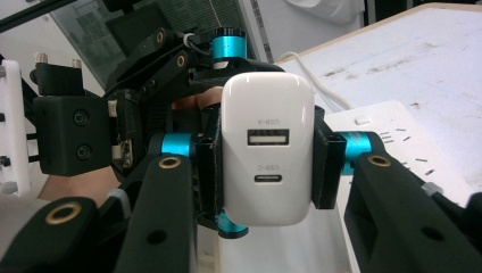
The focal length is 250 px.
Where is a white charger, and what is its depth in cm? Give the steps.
Pixel: (268, 98)
Endpoints: (267, 73), (267, 225)
Size in pixels = 225 - 73 = 152 px
Real size ≈ 5.8 cm
Distance = focal length · real size / size in pixels = 250 · 5.8 / 152 = 9.5 cm
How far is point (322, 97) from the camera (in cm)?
38.3
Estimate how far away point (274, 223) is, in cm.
9.7
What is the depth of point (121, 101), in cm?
14.6
